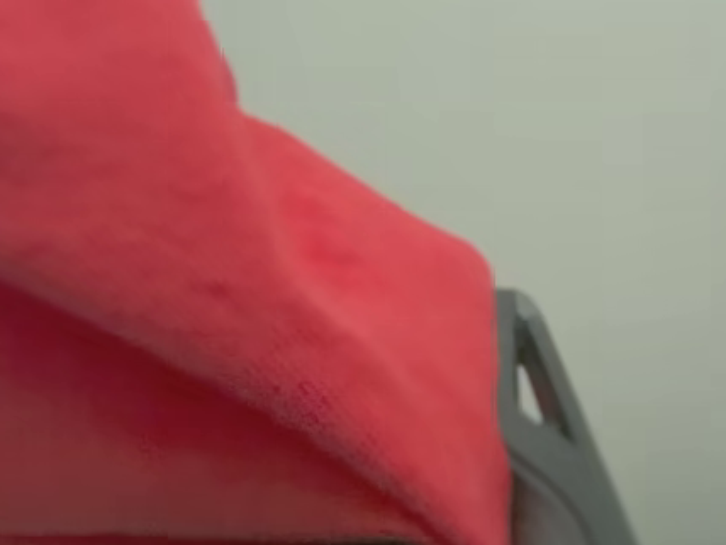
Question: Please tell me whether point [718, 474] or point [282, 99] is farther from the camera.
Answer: point [718, 474]

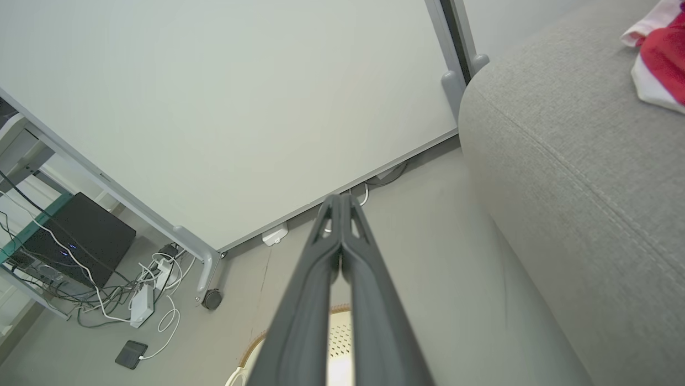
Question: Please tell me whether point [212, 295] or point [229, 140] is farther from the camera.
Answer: point [212, 295]

